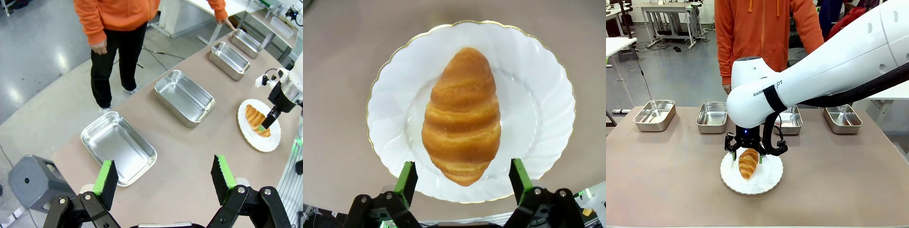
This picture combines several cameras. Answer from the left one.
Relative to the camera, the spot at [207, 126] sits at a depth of fifty-four centimetres.
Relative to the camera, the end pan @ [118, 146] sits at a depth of forty-seven centimetres.
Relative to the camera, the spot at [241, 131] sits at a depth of fifty-five centimetres.
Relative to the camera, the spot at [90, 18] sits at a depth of sixty centimetres.
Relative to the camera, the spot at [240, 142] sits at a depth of fifty-three centimetres.
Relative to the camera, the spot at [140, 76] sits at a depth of one hundred seventy-seven centimetres.
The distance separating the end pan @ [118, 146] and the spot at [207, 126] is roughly twenty-nine centimetres.
